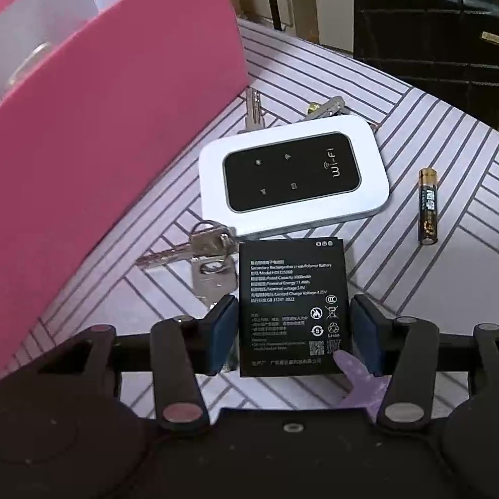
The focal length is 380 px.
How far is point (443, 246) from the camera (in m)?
0.19
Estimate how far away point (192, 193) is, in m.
0.22
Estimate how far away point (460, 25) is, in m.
0.56
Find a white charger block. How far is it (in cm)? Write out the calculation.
Pixel: (344, 201)
Edge pixels: (201, 194), (381, 160)
Size in pixels = sqrt((381 - 201)**2 + (194 - 160)**2) = 183 px
True size ~ 9.8 cm
Depth = focal length * true size / size in pixels = 380 * 9.8 / 183 = 20.3 cm
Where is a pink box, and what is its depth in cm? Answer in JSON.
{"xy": [0, 208], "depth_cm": 13.5}
